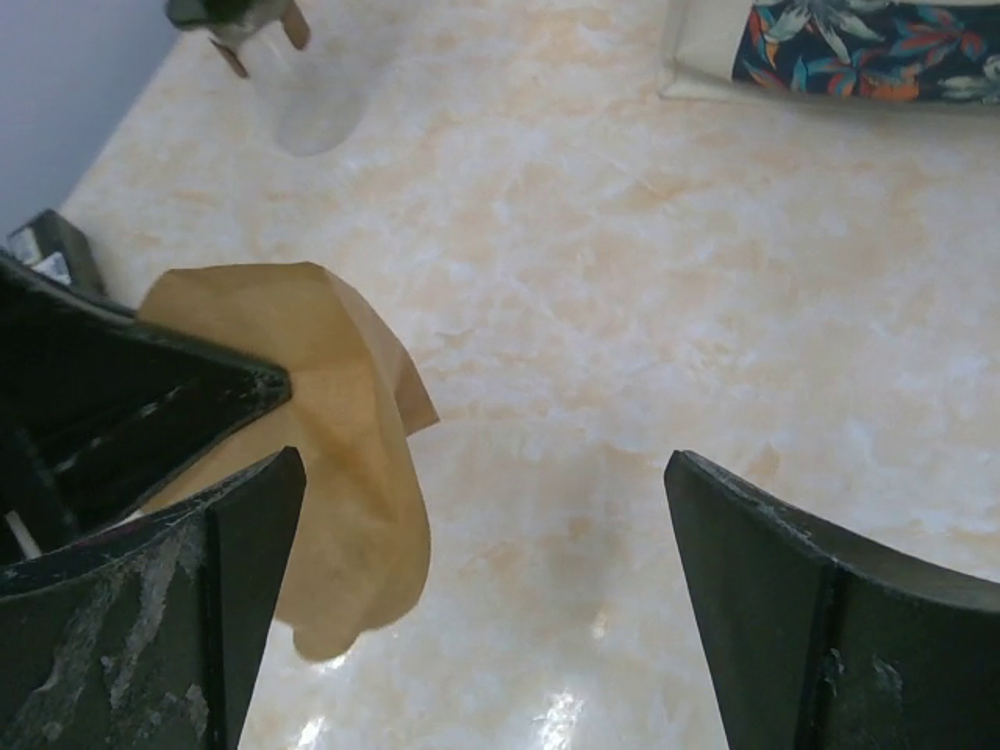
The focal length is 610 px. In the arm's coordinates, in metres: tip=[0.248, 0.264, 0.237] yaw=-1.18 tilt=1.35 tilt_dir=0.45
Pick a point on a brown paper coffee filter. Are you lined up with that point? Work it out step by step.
Brown paper coffee filter: at (360, 561)
Where the gripper would land if lowered vertically: (592, 589)
Gap right in the picture ~ -0.050 m
Gap up in the picture ~ -0.015 m (measured parallel to the ground, though from here the point appears above the landing spot)
Picture right, in the arm's axes = (cos(yaw), sin(yaw)) = (cos(-1.18), sin(-1.18)) = (0.381, -0.925)
Picture up, in the arm's axes = (-sin(yaw), cos(yaw)) = (0.925, 0.381)
Move = gap right * picture right + gap up * picture up = -0.050 * (0.381, -0.925) + (-0.015) * (0.925, 0.381) = (-0.033, 0.041) m
Target = tip + move = (0.248, 0.264) + (-0.033, 0.041) = (0.215, 0.305) m
Distance to move = sqrt((-0.033)**2 + 0.041**2) = 0.053 m
Lined up (within 0.02 m)? 0.053 >= 0.02, so no
